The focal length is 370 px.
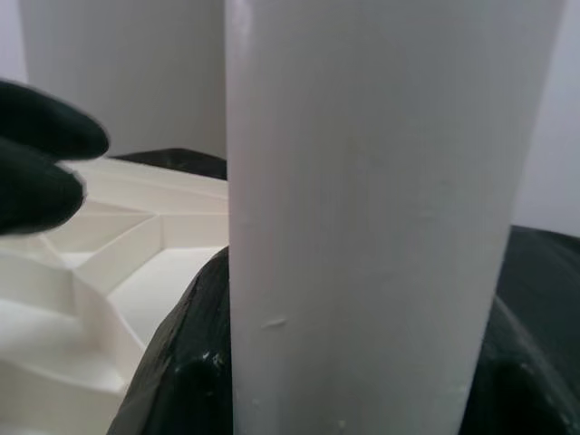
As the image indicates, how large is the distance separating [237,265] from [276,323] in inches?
0.42

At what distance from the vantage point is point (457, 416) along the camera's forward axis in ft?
0.192

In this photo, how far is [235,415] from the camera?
0.061 meters

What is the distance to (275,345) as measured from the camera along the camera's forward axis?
0.055m

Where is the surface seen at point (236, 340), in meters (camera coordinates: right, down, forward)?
(-0.008, 0.020, 0.058)

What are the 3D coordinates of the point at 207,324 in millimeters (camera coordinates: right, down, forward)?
(-13, 18, 59)

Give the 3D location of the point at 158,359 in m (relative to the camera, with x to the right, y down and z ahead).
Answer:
(-0.020, 0.023, 0.057)

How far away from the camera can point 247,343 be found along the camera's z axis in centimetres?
5.7

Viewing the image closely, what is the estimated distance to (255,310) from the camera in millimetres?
55

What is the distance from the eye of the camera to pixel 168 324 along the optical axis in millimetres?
62

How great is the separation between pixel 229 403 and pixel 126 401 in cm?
1.6

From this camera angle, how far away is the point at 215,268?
0.230 ft

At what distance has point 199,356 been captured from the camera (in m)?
0.055

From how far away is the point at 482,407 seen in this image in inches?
2.27
